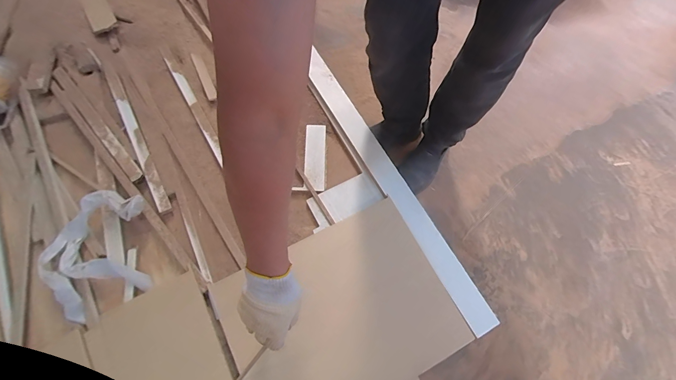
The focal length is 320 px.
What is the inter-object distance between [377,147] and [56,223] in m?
0.770

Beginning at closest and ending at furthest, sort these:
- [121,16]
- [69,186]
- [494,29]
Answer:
[494,29] → [69,186] → [121,16]

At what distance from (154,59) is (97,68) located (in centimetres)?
14.5

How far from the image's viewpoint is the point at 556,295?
2.810 feet

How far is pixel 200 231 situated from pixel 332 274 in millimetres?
325

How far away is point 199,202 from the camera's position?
0.763 meters

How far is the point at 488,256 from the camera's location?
2.918ft

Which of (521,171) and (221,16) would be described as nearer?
(221,16)

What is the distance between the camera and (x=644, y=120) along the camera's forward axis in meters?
1.092

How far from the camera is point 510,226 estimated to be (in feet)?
3.055

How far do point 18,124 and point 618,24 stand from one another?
202.7 centimetres

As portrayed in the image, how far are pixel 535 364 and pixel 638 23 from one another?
1.385m

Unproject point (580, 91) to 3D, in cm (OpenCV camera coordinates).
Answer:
(87.2, -35.4, 113.1)

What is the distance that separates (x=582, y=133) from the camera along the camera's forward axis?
1049mm

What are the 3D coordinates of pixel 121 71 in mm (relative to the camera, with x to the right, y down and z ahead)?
(-572, -312, 833)

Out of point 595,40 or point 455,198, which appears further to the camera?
point 595,40

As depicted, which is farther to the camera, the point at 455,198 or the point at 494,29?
the point at 455,198

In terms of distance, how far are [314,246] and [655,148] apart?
3.899 feet

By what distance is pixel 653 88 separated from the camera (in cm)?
114.9

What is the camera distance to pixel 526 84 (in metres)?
1.099

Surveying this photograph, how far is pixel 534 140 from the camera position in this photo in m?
1.013

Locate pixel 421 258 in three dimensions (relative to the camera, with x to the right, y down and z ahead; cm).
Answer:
(19.1, 15.8, 72.3)

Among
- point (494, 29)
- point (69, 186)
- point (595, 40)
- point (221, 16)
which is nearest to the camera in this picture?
point (221, 16)
